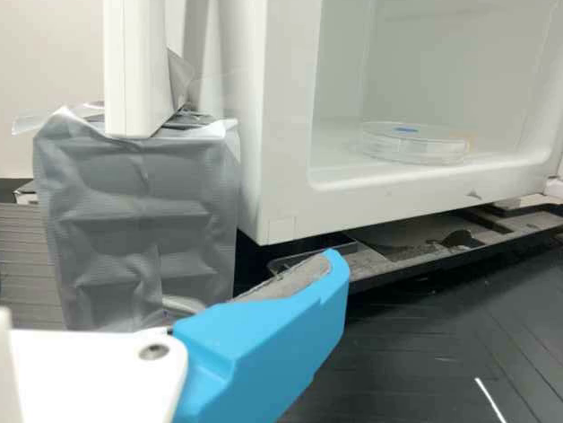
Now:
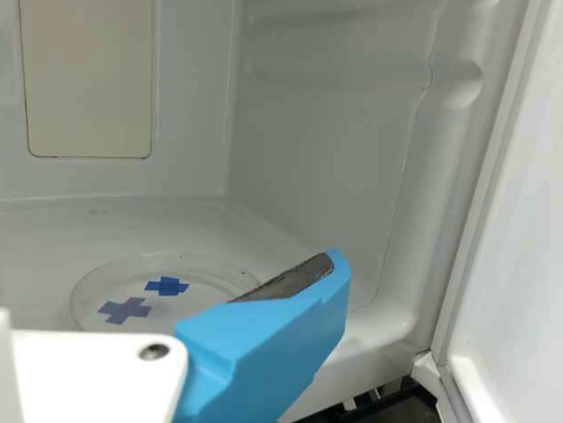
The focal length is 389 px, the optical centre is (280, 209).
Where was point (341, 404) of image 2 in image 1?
[502, 207]
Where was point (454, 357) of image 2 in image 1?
out of view
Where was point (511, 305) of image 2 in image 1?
out of view
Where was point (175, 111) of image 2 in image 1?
[331, 50]
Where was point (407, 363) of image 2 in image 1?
[543, 183]
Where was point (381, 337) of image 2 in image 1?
[530, 161]
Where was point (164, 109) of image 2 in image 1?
[324, 48]
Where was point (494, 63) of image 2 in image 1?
out of view
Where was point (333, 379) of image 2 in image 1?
[506, 180]
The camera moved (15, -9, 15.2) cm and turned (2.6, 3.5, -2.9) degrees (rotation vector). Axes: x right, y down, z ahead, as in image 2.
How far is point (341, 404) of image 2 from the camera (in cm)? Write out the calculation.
In image 1: (502, 207)
Lens distortion: small
Without the rotation = (502, 207) rotated by (-2.6, -3.5, 2.9) degrees = (471, 235)
Disparity in y = 235 - 404 = -169 px
Pixels from centre = 235 - 209 = 26 px
Depth = (focal length * move down - pixels from centre * move ahead) / disparity = (389 * (-9) - 26 * 15.2) / (-169) = (-3501 - 395.2) / (-169) = -3896.2 / (-169) = 23.1 cm
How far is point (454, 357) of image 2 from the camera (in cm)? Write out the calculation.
In image 1: out of view, so can't triangulate
Depth ~ 19.6 cm
